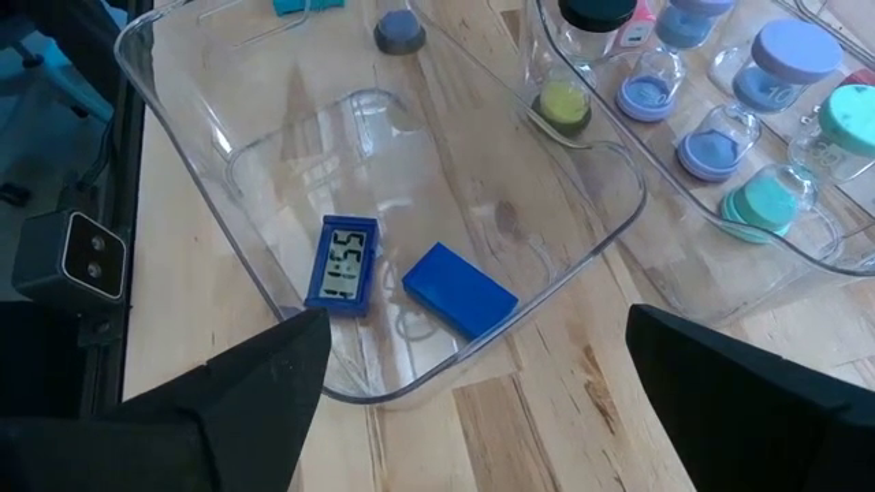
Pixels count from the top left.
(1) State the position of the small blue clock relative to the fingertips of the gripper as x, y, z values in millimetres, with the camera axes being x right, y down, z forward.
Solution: (-74, -9, 160)
